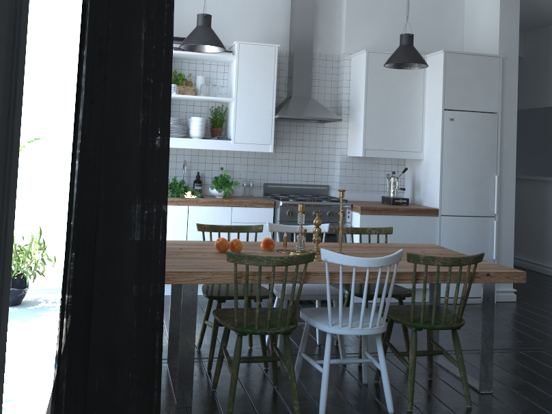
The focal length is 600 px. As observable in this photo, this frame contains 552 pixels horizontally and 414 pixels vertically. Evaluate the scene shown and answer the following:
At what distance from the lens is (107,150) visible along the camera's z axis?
1.10 feet

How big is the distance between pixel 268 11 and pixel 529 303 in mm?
3823

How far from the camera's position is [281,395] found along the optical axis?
11.3ft

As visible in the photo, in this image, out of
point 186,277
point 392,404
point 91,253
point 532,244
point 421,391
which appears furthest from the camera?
point 532,244

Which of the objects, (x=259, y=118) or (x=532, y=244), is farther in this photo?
(x=532, y=244)

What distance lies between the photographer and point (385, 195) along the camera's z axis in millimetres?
6328

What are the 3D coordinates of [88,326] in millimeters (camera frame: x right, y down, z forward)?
(-86, 54, 284)

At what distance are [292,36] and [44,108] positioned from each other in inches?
163

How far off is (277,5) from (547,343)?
3.87 meters

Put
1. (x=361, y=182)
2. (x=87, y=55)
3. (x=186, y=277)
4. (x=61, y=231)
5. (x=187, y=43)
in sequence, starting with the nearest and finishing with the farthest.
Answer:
(x=87, y=55) → (x=61, y=231) → (x=186, y=277) → (x=187, y=43) → (x=361, y=182)

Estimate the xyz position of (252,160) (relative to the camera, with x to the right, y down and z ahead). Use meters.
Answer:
(-0.24, -0.47, 6.08)

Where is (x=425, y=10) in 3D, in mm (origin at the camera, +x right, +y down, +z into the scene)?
(1600, -2090, 6266)

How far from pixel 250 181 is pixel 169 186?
0.86 m

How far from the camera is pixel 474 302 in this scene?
231 inches

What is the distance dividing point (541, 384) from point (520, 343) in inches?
33.7

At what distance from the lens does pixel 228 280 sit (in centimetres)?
307

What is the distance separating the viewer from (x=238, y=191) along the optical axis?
6072 millimetres

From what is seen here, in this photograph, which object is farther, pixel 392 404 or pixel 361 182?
pixel 361 182

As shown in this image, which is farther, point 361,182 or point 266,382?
point 361,182

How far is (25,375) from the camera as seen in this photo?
1.44 metres

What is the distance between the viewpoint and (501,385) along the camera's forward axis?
381 centimetres

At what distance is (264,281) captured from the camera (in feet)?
10.2

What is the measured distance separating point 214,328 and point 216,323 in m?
0.03
